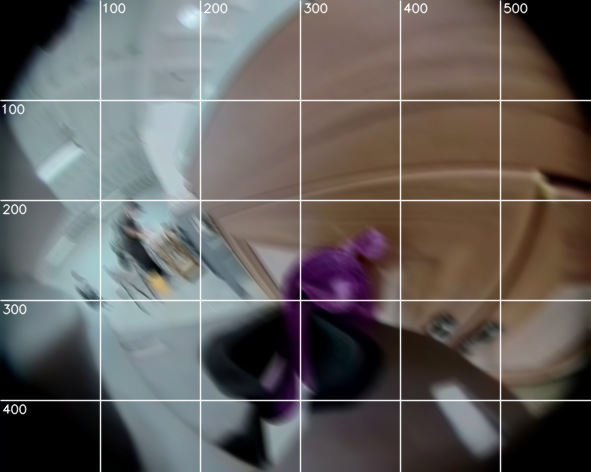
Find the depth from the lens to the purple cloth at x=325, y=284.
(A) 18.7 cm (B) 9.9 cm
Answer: (B) 9.9 cm
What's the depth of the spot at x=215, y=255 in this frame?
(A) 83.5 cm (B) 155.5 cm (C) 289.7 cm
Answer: (A) 83.5 cm
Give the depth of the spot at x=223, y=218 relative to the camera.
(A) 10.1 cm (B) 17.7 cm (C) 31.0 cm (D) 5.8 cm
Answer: (B) 17.7 cm
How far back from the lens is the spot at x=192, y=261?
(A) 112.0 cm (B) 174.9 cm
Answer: (B) 174.9 cm
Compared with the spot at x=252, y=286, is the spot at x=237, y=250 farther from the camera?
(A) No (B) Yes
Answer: (A) No
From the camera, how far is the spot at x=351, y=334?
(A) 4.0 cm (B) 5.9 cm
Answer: (B) 5.9 cm
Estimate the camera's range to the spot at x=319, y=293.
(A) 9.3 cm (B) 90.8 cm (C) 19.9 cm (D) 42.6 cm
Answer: (A) 9.3 cm
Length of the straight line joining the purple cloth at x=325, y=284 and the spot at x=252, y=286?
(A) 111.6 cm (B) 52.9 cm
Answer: (A) 111.6 cm
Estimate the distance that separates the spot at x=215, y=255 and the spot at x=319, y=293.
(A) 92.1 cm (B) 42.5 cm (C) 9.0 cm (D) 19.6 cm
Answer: (A) 92.1 cm
